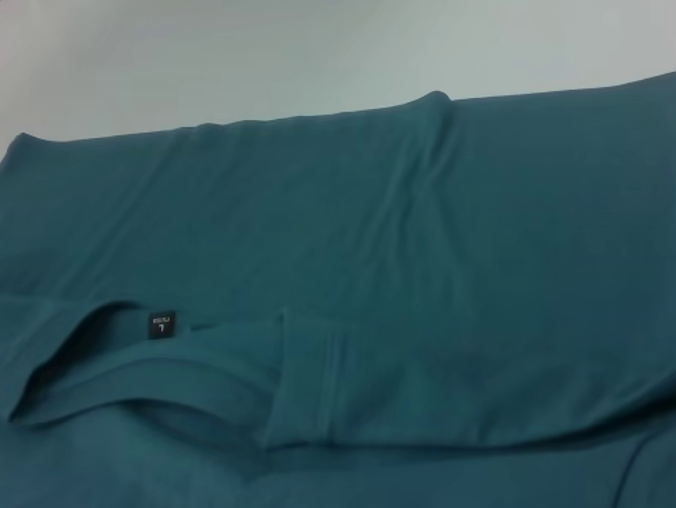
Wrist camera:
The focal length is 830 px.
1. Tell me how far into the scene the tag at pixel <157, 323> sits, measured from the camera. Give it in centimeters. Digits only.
45.8
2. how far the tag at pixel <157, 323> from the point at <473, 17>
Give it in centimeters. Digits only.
36.3
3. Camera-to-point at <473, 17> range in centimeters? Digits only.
65.6
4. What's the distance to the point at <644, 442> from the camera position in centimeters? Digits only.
30.9
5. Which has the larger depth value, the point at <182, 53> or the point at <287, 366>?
point at <182, 53>
